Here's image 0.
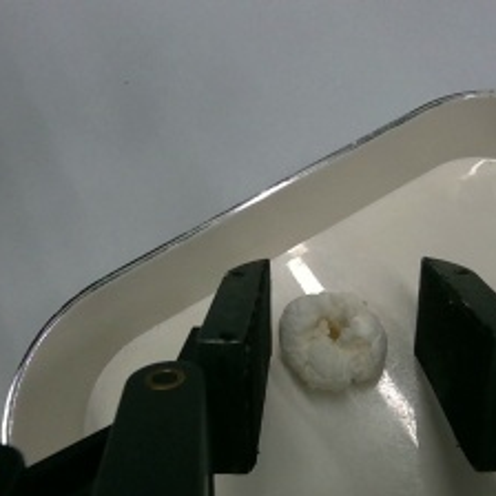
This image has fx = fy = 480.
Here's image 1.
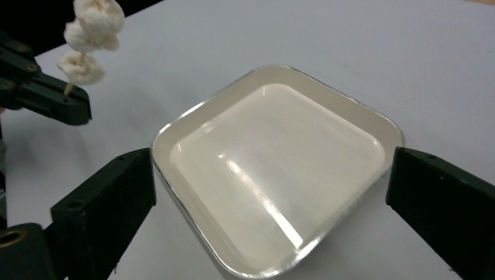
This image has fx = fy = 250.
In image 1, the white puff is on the left.
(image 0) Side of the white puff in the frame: right.
